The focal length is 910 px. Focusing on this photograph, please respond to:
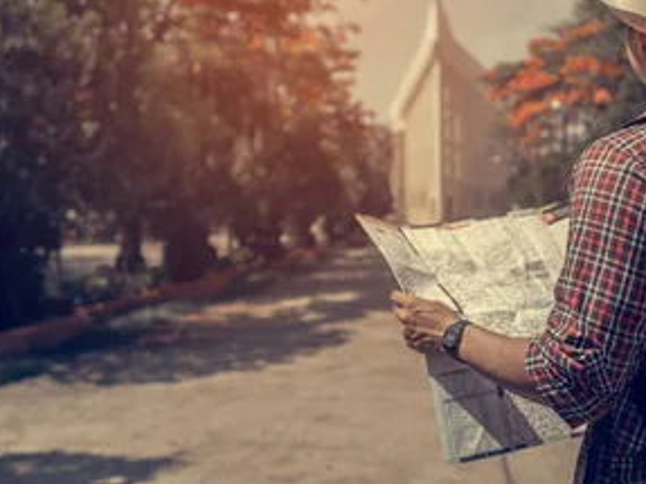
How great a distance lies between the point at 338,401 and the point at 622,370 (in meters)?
6.62

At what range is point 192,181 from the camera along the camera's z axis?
16253 mm

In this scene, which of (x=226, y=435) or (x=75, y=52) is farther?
(x=75, y=52)

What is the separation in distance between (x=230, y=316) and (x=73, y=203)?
130 inches

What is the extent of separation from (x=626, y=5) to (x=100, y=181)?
9.94 m

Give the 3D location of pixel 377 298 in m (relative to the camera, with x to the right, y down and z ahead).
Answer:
(0.92, 0.94, 15.39)

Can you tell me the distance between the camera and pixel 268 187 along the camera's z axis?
19945mm

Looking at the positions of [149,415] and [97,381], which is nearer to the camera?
[149,415]

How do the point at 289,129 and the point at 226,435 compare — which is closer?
the point at 226,435

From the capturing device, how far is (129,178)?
1126 centimetres

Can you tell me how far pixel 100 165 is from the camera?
35.7 feet

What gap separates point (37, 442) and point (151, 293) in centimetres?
790

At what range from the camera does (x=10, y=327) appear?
11.1 m

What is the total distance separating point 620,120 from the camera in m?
13.9

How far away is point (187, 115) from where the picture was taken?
46.3ft

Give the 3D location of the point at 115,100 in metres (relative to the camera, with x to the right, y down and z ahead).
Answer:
(-2.46, -1.71, 11.15)

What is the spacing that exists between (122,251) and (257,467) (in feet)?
39.5

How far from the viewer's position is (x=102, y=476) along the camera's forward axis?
6086mm

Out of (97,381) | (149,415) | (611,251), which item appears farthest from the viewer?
(97,381)

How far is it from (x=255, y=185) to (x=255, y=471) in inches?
552

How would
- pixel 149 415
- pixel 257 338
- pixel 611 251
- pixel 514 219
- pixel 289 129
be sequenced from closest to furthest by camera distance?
pixel 611 251
pixel 514 219
pixel 149 415
pixel 257 338
pixel 289 129

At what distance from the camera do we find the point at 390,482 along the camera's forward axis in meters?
5.74

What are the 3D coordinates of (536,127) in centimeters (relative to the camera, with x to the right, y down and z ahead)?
(523, -281, 2188)
